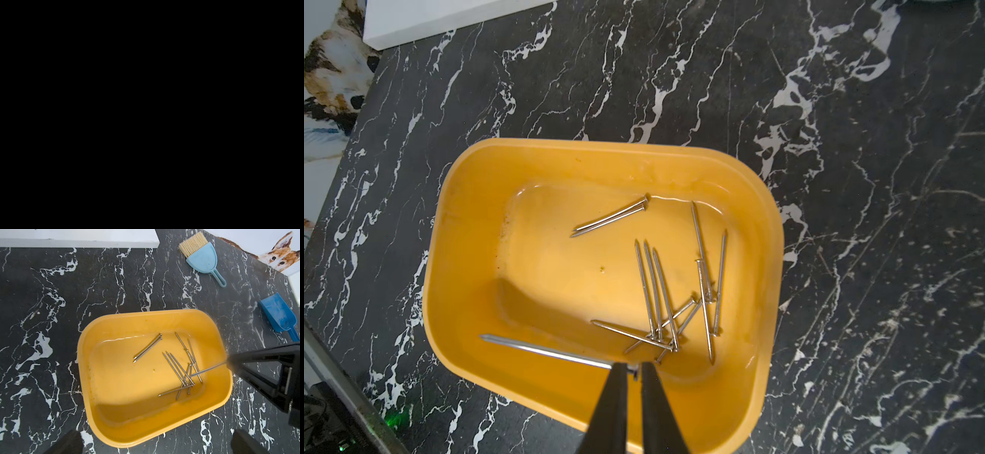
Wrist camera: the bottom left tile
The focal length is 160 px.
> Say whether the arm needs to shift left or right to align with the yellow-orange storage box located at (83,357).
left
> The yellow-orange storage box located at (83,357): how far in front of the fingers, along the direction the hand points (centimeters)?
about 10.9cm
